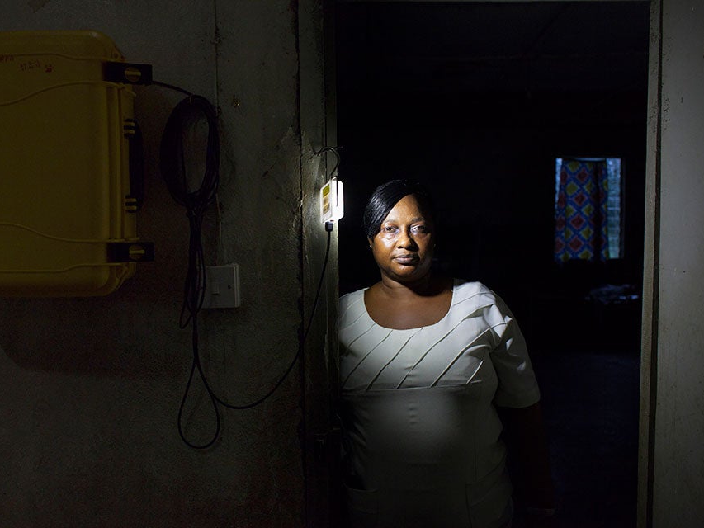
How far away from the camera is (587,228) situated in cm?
728

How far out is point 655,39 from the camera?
4.64 ft

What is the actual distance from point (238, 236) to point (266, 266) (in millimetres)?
123

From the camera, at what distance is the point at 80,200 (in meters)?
1.14

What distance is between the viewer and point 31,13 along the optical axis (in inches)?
53.4

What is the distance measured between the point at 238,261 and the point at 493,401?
3.26 feet

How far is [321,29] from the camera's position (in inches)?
54.3

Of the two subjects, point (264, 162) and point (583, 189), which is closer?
point (264, 162)

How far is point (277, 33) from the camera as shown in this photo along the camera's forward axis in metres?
1.37

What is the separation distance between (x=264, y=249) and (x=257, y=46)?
58 centimetres

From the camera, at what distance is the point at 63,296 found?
1.21 metres

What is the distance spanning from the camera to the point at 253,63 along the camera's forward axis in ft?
4.48

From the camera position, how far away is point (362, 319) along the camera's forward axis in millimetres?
1645

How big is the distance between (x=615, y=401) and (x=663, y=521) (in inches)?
145

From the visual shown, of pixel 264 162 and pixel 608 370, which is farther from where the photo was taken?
pixel 608 370

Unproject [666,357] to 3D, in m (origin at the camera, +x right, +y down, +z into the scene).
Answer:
(0.91, 0.27, 1.40)

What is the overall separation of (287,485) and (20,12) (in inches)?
62.9

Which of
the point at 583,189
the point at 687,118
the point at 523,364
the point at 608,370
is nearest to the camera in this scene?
the point at 687,118

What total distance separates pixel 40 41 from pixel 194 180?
0.48 metres

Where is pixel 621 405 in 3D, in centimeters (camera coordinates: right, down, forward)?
(255, 134, 457)

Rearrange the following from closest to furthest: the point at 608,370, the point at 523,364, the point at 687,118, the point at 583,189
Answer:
the point at 687,118 < the point at 523,364 < the point at 608,370 < the point at 583,189

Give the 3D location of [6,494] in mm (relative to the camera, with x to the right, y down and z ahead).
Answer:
(-1050, 700, 1420)
